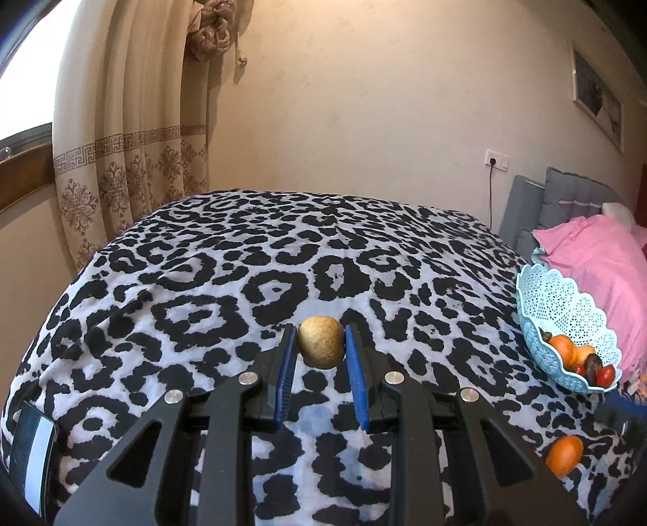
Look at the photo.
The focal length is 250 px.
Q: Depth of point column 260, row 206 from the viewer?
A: 44.4 cm or so.
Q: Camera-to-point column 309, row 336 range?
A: Estimated at 11.6 cm.
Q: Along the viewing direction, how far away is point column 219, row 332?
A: It's about 20.6 cm away.
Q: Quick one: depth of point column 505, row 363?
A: The camera is 19.2 cm from point column 505, row 363.
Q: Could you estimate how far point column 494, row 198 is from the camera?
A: 115.1 cm.
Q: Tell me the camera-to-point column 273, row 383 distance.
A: It's about 7.3 cm away.
